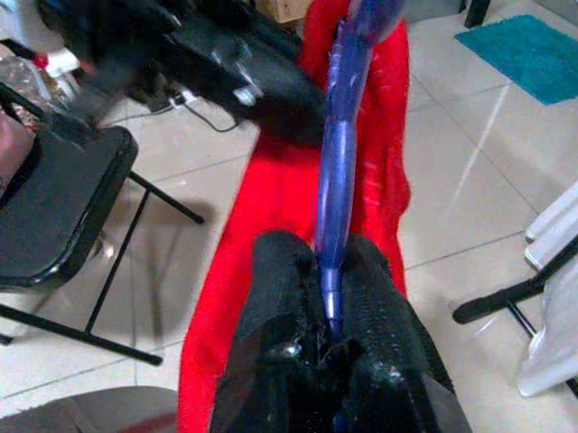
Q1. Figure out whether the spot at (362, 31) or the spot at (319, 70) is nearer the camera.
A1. the spot at (362, 31)

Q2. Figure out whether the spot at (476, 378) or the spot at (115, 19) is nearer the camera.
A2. the spot at (115, 19)

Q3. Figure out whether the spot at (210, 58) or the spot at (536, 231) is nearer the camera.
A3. the spot at (210, 58)

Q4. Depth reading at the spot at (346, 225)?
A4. approximately 84 mm

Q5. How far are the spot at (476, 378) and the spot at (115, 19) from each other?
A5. approximately 873 mm

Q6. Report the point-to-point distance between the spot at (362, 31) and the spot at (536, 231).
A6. approximately 992 mm

